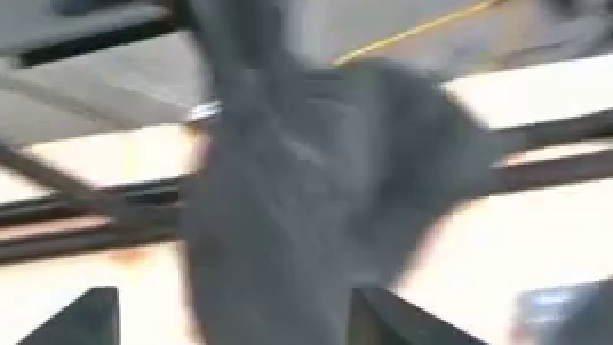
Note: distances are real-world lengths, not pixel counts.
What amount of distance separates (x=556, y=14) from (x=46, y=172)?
7.075ft

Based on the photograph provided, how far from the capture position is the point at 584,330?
45.7 cm

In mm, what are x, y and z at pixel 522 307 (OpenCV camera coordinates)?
(132, 85, 495)

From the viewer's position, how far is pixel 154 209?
71.4 cm

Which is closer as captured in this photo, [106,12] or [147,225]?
[147,225]

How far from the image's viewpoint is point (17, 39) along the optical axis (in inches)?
35.80

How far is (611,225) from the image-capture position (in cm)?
72.4

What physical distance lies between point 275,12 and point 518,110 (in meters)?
0.61

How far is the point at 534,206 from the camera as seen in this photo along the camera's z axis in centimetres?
74.6

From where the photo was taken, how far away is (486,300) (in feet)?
2.18

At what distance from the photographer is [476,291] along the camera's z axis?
675mm

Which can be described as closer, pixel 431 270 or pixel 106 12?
pixel 431 270

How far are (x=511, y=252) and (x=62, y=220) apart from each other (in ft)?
1.43

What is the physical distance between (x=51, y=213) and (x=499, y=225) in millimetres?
443

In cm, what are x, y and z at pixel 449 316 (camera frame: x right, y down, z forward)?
(11.7, 12.2, 65.5)

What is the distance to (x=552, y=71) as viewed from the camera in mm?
885
